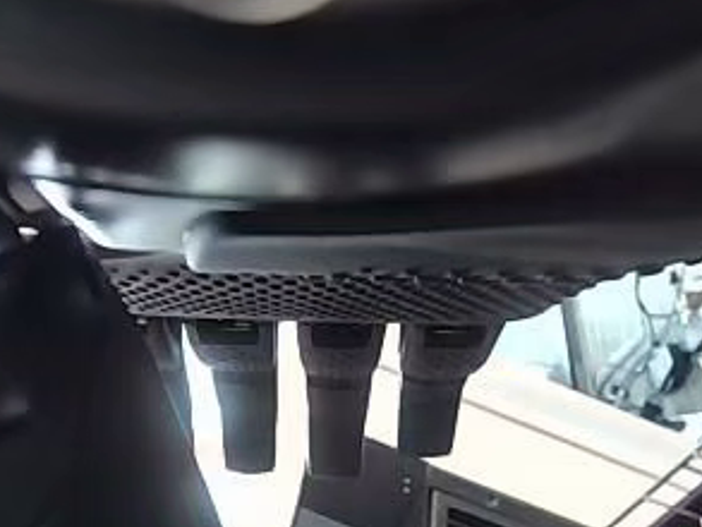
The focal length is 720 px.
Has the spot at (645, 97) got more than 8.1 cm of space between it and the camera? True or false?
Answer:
false
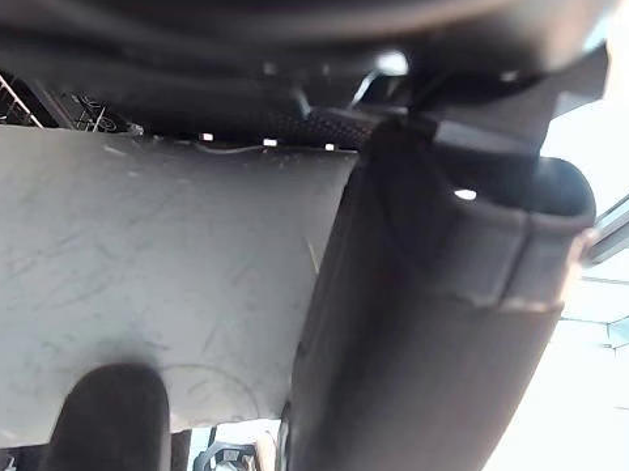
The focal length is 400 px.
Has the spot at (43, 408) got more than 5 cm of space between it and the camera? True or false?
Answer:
true
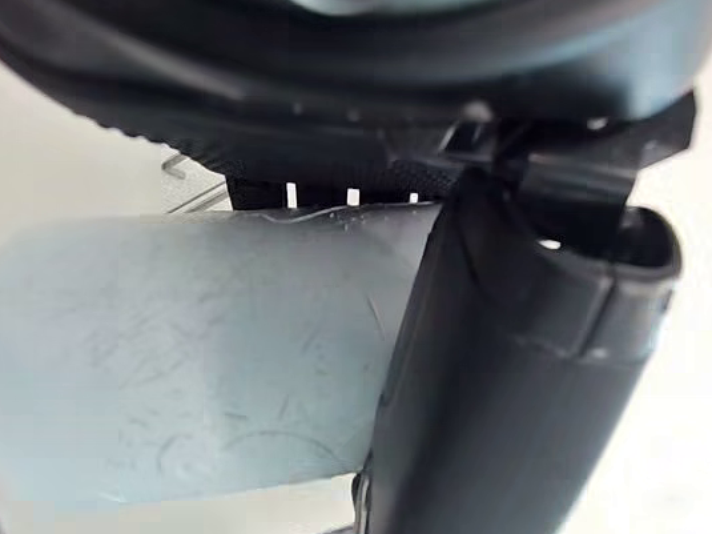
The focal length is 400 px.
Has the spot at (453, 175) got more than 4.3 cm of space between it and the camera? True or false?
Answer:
true
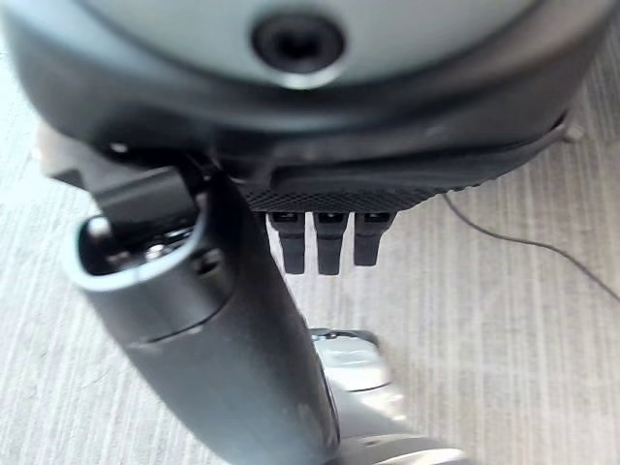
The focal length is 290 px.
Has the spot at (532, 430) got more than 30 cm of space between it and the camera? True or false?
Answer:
true
